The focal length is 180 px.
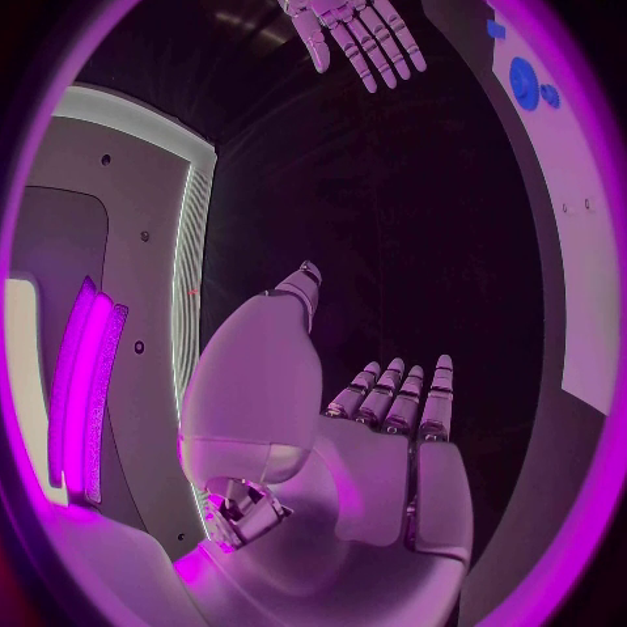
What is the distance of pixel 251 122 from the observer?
1.020m

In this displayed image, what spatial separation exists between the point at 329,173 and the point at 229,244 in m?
0.680

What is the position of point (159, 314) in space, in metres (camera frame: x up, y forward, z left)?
(-0.008, 0.950, 1.064)

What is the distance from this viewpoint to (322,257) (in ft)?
2.153

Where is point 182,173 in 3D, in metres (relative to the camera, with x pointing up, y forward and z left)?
(0.916, 1.042, 1.072)

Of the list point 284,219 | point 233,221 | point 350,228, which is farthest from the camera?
point 233,221

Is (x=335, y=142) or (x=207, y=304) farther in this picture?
(x=207, y=304)

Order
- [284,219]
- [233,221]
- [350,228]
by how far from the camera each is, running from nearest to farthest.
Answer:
[350,228] < [284,219] < [233,221]

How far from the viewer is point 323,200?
2.224 feet

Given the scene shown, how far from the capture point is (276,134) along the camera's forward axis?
0.872 metres

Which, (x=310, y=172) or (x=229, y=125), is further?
(x=229, y=125)

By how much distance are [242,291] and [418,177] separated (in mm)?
897

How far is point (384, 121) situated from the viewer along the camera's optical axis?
1.725 ft

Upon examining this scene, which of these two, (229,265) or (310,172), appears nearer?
(310,172)

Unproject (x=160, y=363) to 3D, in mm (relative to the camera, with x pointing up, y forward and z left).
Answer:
(-274, 933, 1051)

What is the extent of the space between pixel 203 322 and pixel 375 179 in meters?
1.222

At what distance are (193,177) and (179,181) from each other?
0.376 ft

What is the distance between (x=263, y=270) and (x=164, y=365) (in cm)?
91.8

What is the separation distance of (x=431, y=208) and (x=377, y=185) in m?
0.200

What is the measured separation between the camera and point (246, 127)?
3.436ft

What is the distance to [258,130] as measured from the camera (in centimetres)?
96.7

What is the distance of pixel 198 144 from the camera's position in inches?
43.04

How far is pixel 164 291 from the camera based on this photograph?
98.2cm
